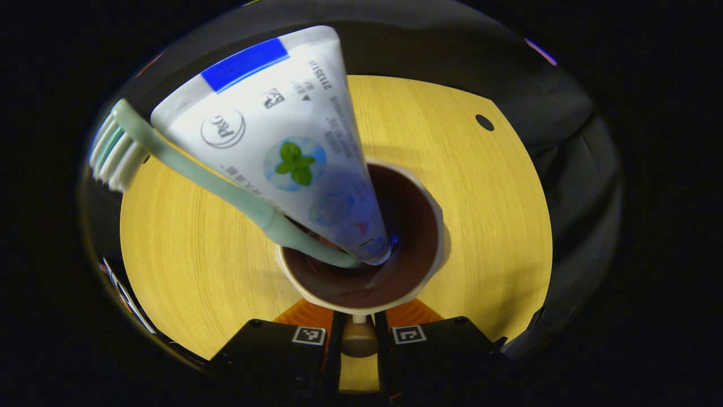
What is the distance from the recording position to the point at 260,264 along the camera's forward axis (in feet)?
0.87

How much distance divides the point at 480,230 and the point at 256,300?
0.47 metres

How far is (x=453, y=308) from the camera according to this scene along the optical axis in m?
0.27

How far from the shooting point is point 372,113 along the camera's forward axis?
1.136ft

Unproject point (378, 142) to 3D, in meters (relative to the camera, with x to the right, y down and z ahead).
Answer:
(0.037, -0.146, 0.334)

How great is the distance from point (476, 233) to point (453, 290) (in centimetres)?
13.8

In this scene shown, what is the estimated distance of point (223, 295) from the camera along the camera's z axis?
241mm

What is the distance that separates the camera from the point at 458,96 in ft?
1.31

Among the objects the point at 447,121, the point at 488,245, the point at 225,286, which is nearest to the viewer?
the point at 225,286

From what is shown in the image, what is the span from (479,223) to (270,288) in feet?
1.41

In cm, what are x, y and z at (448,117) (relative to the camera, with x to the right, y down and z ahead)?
(22.7, -26.5, 37.2)

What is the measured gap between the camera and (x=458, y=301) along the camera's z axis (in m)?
0.28

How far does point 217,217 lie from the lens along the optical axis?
272mm

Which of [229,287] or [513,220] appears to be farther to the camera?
[513,220]

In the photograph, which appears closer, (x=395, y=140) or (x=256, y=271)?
(x=256, y=271)

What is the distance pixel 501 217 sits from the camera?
1.083 ft

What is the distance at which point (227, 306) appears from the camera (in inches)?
9.31

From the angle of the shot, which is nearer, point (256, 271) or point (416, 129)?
point (256, 271)

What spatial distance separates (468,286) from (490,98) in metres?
0.68

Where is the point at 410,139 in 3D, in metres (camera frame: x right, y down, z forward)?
(0.106, -0.163, 0.344)

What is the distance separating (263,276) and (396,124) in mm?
428

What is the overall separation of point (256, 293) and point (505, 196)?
1.962 ft

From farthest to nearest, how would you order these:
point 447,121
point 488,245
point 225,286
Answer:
point 447,121, point 488,245, point 225,286
